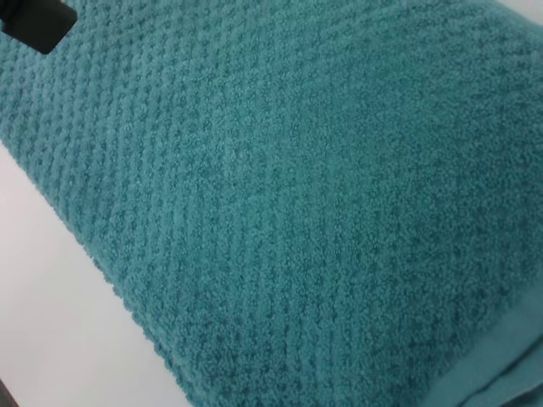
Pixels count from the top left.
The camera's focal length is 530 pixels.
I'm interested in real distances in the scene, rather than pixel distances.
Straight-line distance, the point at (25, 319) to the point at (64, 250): 4.1cm.
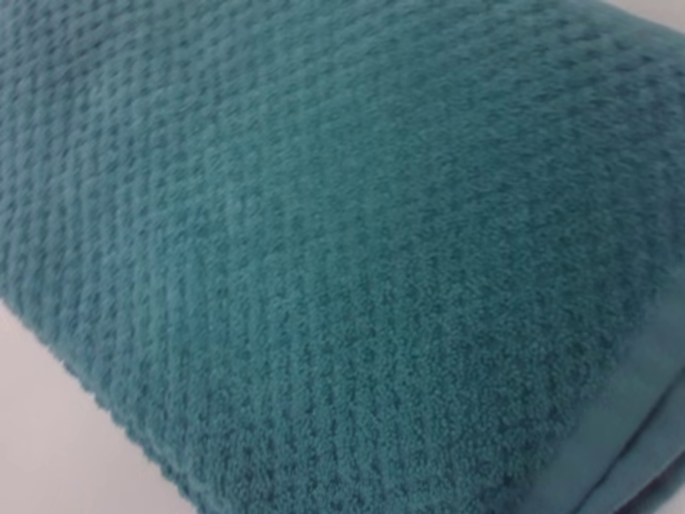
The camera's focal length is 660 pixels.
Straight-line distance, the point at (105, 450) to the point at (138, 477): 1.6cm.
